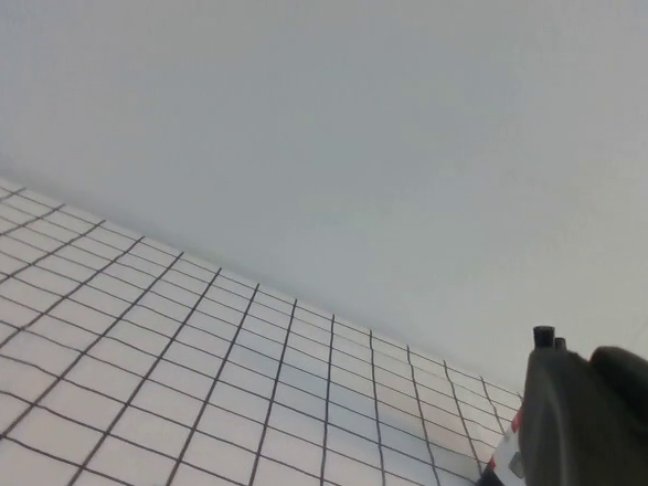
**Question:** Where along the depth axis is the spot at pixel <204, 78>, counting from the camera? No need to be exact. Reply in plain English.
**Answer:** 74 cm.

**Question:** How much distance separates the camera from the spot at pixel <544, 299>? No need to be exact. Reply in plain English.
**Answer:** It's 78 cm away.

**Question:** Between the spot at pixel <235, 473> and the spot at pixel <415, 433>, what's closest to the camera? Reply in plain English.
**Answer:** the spot at pixel <235, 473>

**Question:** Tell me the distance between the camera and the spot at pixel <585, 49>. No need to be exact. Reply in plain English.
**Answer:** I'd say 69 cm.

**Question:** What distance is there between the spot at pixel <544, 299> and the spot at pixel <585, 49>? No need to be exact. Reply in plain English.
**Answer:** The distance is about 28 cm.

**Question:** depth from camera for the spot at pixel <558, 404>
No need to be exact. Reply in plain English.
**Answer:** Looks like 9 cm.

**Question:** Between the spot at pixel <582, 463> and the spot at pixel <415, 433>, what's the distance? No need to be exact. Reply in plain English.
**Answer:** About 54 cm.

